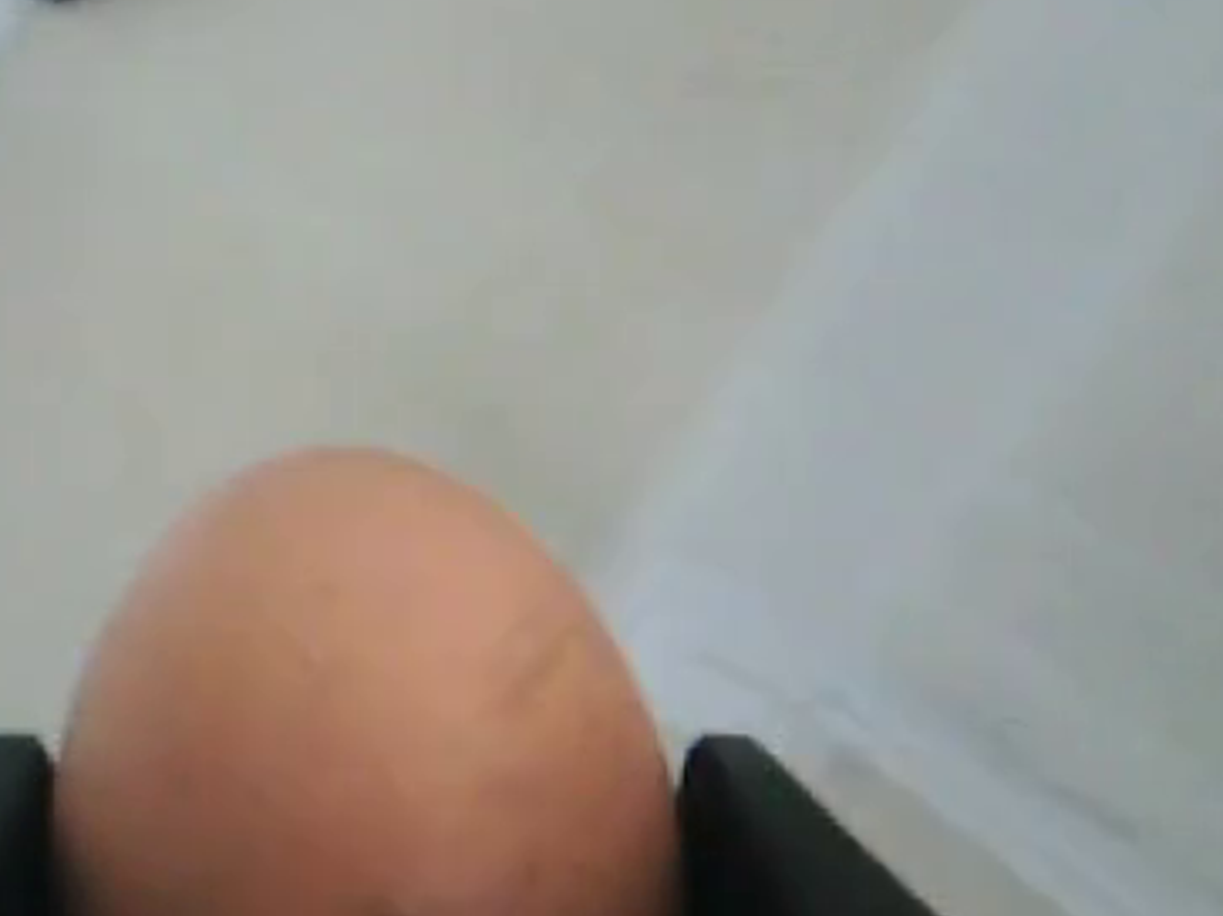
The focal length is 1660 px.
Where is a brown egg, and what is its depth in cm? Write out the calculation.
Location: (365, 813)
Edges: (62, 872), (678, 872)
Apparent size = 678 - 62 = 616 px
Actual size ~ 3.8 cm
Distance from the camera = focal length * actual size / apparent size = 1660 * 3.8 / 616 = 10.2 cm
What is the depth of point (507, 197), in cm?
44.9
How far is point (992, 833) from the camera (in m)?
0.287
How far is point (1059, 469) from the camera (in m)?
0.303
